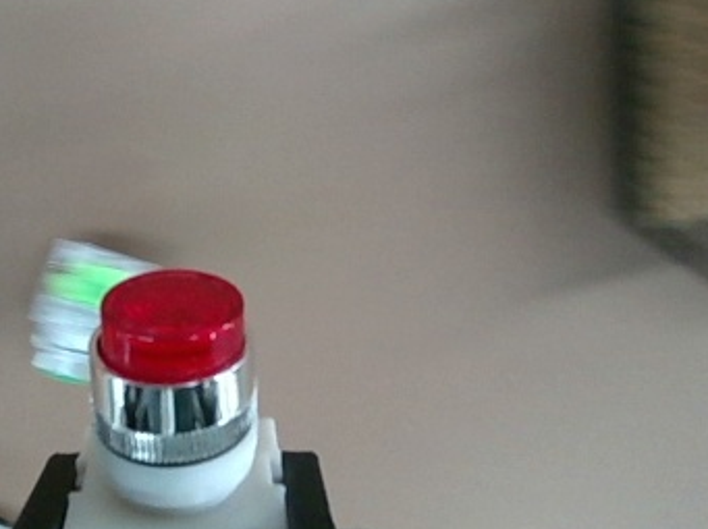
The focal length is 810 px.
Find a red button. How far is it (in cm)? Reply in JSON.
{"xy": [171, 324], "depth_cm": 13.1}
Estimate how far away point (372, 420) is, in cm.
43.9
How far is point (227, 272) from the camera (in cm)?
39.6
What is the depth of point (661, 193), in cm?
38.9
